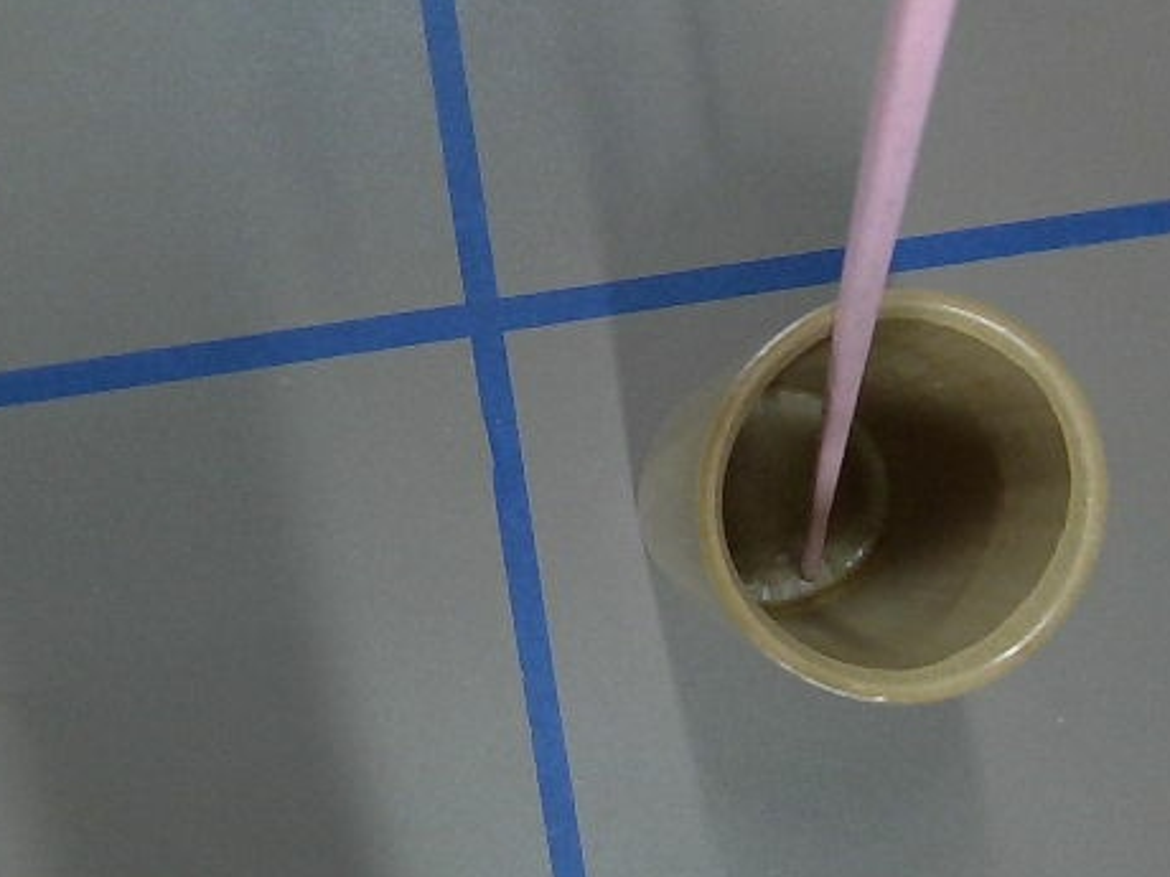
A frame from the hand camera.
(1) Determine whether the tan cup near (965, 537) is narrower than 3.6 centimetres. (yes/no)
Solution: No.
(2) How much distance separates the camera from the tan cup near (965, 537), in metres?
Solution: Looks like 0.287 metres.
